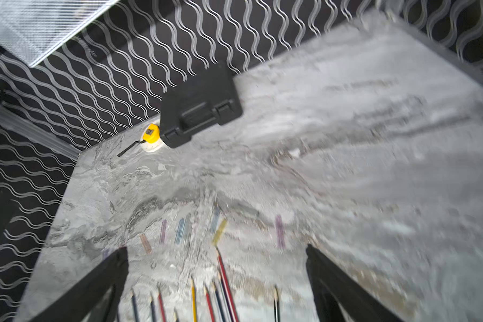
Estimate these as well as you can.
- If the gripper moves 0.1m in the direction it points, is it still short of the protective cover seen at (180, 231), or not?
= yep
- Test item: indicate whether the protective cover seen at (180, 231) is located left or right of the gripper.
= left
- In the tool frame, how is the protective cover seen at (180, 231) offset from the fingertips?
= 0.089m left / 0.232m down / 0.231m forward
